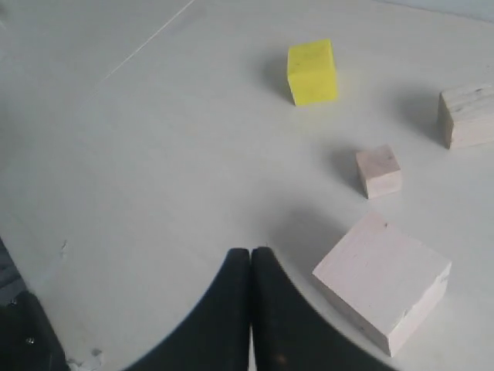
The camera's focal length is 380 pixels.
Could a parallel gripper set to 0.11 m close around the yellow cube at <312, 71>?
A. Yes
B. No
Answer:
A. Yes
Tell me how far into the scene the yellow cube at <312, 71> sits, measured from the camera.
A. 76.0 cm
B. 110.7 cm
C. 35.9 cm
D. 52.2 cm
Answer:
D. 52.2 cm
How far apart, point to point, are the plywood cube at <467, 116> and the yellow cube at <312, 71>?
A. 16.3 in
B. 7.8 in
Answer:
B. 7.8 in
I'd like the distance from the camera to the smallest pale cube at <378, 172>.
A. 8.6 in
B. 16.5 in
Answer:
B. 16.5 in
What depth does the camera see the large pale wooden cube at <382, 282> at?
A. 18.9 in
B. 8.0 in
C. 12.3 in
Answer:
C. 12.3 in
